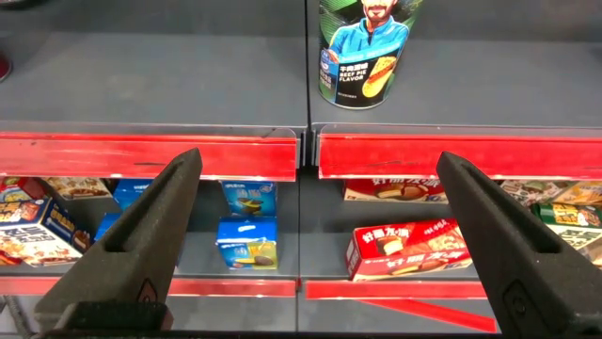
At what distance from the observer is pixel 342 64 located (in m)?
0.229

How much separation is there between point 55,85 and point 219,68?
14.5cm

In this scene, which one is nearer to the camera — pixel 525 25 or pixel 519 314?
pixel 519 314

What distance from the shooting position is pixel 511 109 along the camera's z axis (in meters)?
0.261

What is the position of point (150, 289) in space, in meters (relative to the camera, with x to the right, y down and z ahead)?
(-0.039, 0.031, 0.080)

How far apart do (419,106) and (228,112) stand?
0.160m

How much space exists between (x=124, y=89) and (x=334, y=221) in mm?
433

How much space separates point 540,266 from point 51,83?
0.360 m

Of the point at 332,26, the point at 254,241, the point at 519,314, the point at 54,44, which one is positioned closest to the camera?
the point at 519,314

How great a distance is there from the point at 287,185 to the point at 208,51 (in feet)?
1.268

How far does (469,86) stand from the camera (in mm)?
279

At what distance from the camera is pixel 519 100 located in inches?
10.56

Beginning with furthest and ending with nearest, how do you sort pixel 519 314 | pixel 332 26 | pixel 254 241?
pixel 254 241, pixel 332 26, pixel 519 314

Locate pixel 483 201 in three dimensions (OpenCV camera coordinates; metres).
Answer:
(0.056, 0.009, 0.095)

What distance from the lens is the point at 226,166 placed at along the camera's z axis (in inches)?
9.96

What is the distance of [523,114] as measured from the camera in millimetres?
258

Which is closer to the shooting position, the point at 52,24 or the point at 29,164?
the point at 29,164

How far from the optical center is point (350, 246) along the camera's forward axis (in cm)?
52.2

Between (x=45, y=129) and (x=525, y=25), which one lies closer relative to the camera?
(x=45, y=129)

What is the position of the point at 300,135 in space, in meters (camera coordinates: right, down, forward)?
(0.000, -0.028, 0.249)

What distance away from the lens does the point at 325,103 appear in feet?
0.862

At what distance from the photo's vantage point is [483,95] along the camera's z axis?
0.271m

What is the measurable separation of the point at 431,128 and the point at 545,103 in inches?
4.29
